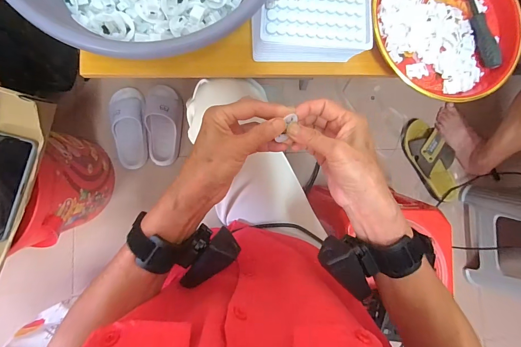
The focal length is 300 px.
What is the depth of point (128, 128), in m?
0.785
